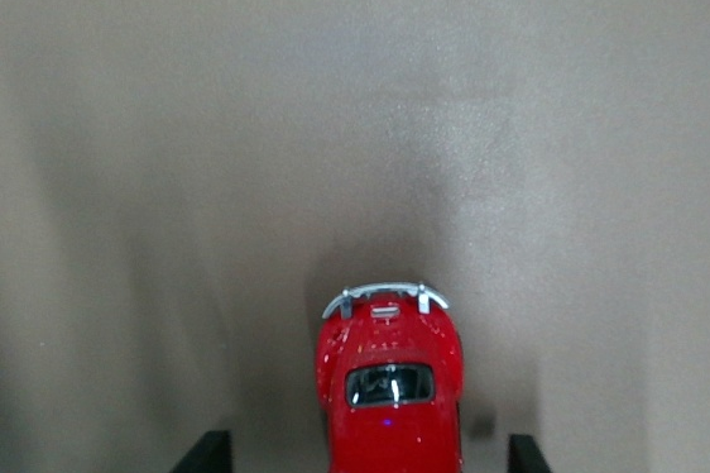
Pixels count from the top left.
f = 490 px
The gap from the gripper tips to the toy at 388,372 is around 4.7 cm.
